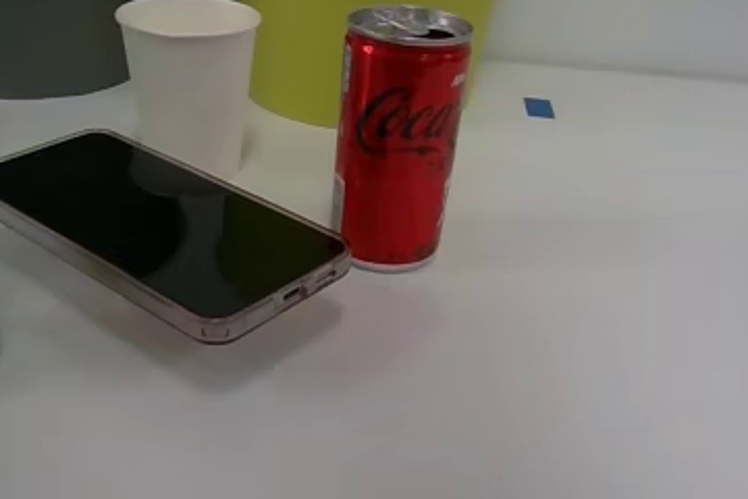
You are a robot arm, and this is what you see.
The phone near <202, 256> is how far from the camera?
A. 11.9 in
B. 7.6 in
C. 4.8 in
A.
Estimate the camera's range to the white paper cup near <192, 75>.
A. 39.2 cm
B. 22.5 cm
A.
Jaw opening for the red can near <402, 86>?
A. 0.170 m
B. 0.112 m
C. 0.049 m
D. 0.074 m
C.
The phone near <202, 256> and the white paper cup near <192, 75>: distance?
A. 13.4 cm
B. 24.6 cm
A.
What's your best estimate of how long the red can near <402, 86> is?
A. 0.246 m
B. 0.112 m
B.
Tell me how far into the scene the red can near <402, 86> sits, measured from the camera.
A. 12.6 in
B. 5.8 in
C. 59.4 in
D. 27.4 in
A.
